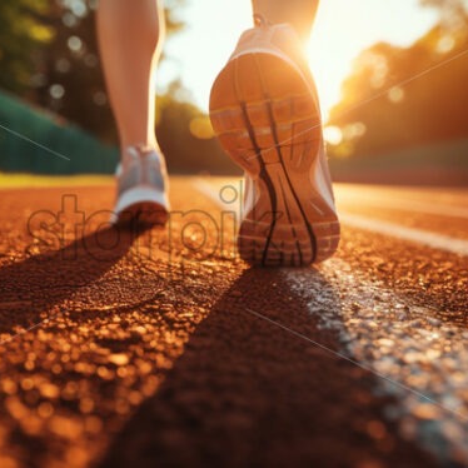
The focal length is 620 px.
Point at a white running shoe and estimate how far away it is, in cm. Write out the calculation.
Location: (275, 148)
Edge pixels: (255, 18), (295, 265)
Size in the image = √((295 - 255)² + (265 - 18)²) = 250 px
Actual size ≈ 26.0 cm
Depth = focal length × actual size / size in the image = 620 × 26.0 / 250 = 64.5 cm
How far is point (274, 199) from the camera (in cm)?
64.7
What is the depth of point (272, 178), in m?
0.645
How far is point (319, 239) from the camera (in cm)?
64.9
